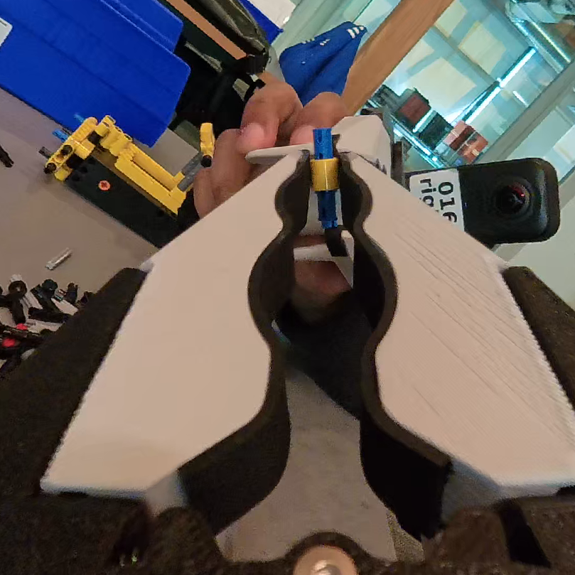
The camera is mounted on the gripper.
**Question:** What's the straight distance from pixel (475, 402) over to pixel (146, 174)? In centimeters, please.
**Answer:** Approximately 35.8 centimeters.

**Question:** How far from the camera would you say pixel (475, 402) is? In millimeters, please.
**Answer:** Approximately 74 millimeters.

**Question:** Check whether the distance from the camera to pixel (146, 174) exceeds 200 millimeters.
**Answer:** Yep.

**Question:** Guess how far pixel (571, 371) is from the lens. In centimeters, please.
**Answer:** Approximately 7.6 centimeters.

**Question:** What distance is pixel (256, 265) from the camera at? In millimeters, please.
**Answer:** Approximately 97 millimeters.

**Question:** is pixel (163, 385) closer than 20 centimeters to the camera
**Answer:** Yep.

